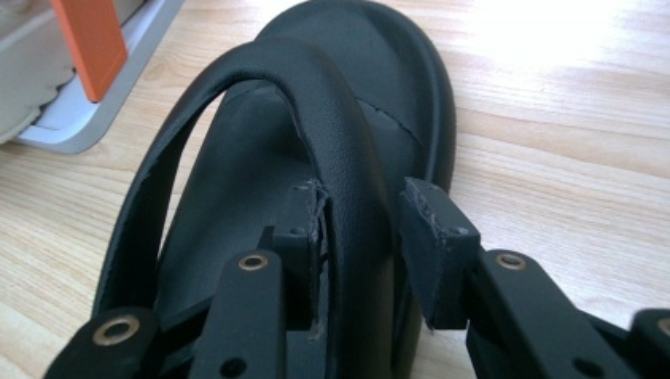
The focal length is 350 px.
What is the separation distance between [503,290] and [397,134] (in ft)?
0.32

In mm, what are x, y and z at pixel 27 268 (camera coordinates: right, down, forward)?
(-165, 42, 183)

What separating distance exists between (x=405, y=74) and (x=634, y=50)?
0.11 meters

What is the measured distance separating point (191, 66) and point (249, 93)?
66mm

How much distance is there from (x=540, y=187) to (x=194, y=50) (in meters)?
0.21

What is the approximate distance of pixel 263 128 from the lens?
170 millimetres

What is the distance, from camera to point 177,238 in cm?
16.7

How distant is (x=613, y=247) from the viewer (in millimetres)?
130

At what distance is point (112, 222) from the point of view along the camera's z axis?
183mm

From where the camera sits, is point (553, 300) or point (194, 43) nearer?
point (553, 300)

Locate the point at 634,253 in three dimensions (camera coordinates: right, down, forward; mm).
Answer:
(111, 24, 128)

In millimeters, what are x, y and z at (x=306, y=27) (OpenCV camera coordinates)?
(-16, -90, 191)

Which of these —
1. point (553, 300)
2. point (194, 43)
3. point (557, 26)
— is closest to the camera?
point (553, 300)

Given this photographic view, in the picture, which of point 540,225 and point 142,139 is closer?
point 540,225

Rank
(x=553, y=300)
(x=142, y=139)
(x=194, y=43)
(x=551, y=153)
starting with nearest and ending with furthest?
1. (x=553, y=300)
2. (x=551, y=153)
3. (x=142, y=139)
4. (x=194, y=43)

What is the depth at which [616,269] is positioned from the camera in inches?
5.01

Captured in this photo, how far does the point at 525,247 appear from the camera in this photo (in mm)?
136

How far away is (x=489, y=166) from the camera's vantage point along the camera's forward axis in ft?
0.50

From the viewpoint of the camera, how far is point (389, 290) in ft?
0.30

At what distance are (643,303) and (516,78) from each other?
106 mm

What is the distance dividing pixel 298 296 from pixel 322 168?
0.106 feet

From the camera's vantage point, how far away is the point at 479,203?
14.7cm

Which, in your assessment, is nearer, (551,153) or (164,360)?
(164,360)
